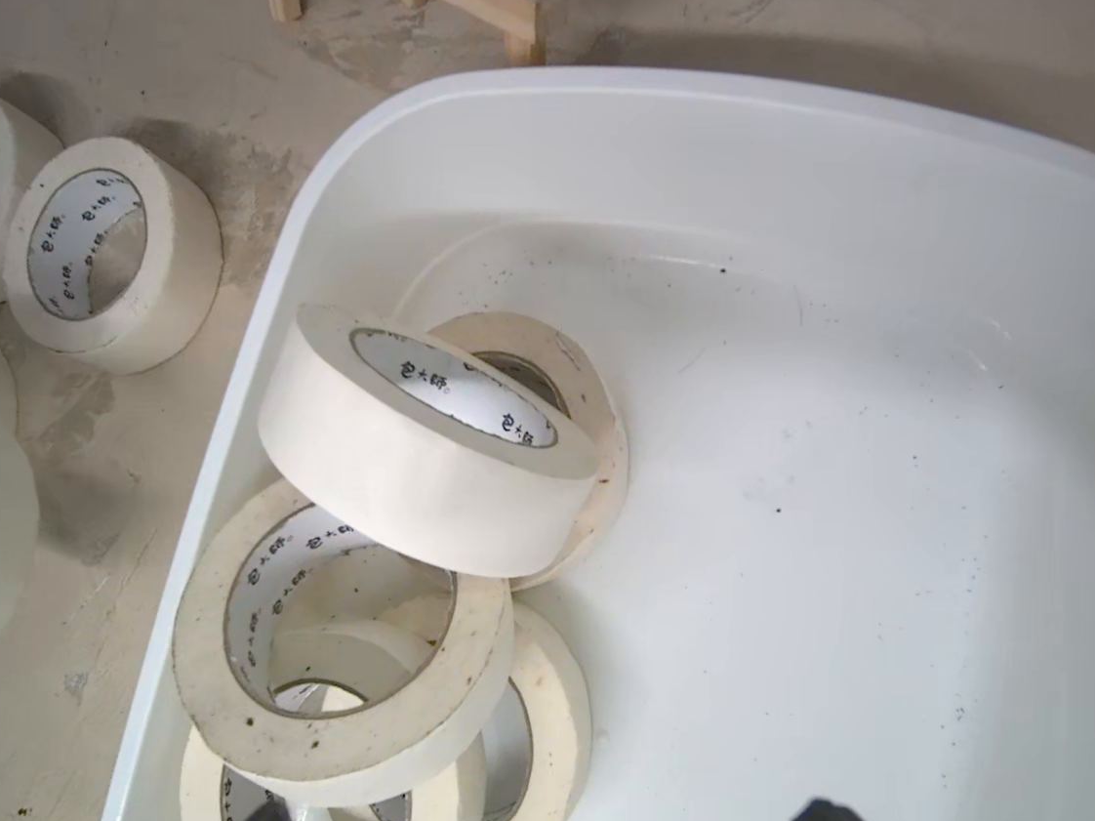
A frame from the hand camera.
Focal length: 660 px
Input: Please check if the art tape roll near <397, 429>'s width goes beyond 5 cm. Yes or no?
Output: yes
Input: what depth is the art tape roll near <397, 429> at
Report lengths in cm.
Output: About 18.7 cm.
